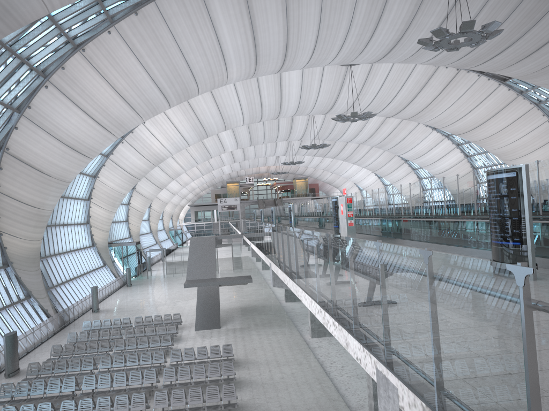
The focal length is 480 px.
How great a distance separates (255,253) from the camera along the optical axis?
2367 centimetres

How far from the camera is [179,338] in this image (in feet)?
82.6

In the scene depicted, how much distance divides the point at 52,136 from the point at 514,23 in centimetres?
2842

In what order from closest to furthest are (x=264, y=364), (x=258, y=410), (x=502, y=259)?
(x=502, y=259)
(x=258, y=410)
(x=264, y=364)

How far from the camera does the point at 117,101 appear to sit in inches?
1085

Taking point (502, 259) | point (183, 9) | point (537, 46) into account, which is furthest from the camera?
point (537, 46)

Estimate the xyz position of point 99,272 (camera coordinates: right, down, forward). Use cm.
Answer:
(-1645, 634, 4481)

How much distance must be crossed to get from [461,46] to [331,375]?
17.5 m

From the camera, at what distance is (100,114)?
2762 centimetres

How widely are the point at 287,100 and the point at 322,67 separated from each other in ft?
17.3

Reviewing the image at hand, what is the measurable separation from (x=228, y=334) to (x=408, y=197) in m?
12.4

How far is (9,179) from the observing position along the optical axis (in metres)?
26.4

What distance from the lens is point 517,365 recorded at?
2.17 m

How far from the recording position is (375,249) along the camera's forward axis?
411 cm

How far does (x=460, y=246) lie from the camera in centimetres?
1215

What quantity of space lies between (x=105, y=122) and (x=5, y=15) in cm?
1485

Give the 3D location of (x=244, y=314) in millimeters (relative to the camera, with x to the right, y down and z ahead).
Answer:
(-1914, 6928, 30043)

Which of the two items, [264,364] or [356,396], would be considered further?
[264,364]

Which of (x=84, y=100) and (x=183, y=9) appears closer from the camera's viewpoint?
(x=183, y=9)

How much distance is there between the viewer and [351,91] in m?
46.6

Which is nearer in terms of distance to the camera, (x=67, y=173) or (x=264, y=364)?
(x=264, y=364)

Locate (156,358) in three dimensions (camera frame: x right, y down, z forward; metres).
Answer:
(-4.87, 6.36, 19.68)

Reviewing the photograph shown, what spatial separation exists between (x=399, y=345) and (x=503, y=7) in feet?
100
